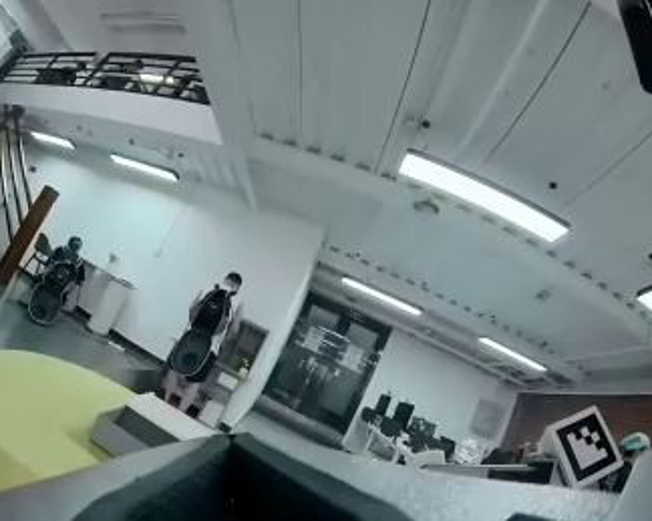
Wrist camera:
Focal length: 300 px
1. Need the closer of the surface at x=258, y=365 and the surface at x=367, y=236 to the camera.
surface at x=258, y=365
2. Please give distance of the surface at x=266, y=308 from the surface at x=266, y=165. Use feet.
5.6
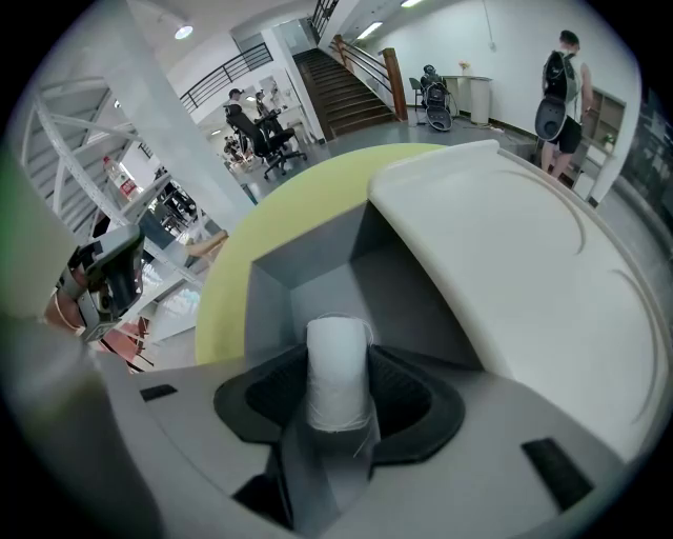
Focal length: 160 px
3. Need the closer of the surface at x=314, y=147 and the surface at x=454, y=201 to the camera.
surface at x=454, y=201
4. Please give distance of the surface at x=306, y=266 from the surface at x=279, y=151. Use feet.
8.0
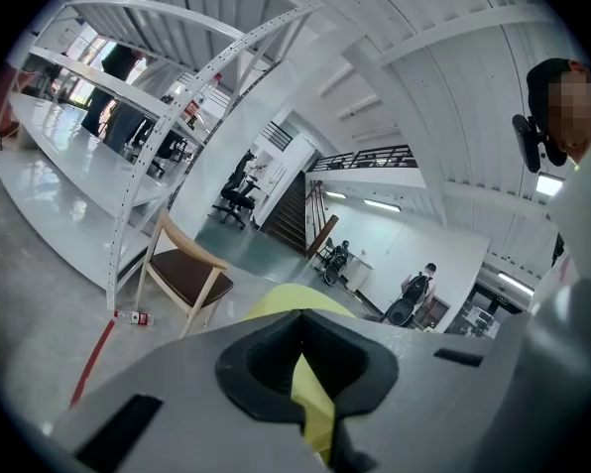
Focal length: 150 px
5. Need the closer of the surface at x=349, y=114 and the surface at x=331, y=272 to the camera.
surface at x=331, y=272
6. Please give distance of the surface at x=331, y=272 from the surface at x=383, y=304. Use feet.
4.6
